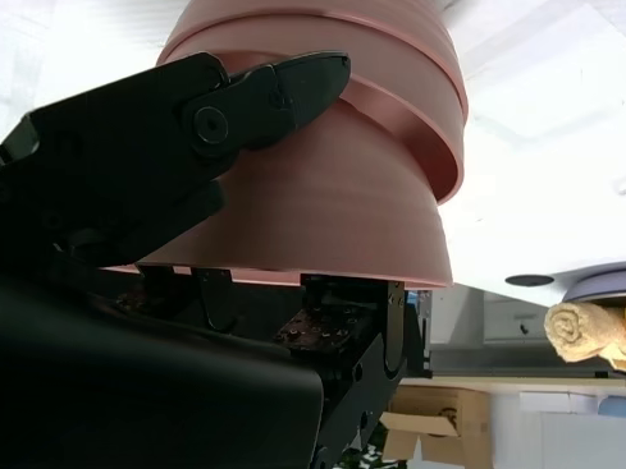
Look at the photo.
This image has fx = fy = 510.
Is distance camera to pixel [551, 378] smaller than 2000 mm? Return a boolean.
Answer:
True
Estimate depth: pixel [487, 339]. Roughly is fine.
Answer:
175 cm, roughly.
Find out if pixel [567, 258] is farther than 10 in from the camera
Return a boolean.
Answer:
True
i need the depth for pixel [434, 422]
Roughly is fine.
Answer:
Estimated at 185 cm.
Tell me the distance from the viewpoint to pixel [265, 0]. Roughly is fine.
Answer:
13 cm from the camera.
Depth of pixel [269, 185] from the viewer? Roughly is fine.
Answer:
It's 12 cm away.
